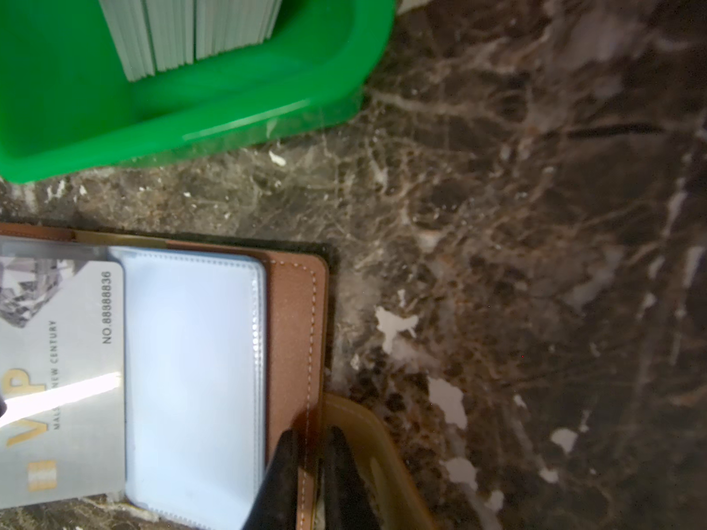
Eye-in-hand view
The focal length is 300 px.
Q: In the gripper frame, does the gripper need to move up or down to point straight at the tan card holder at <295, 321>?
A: up
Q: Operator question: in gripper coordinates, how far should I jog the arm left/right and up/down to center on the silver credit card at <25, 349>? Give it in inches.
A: left by 3.8 / up by 0.8
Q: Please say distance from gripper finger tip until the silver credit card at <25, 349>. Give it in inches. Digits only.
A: 4.0
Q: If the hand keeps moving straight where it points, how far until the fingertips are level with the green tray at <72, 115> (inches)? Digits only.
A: 1.3
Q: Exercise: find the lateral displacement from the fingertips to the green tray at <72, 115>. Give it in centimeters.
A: left by 6.5
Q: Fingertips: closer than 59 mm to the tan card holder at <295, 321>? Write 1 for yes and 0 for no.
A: 1
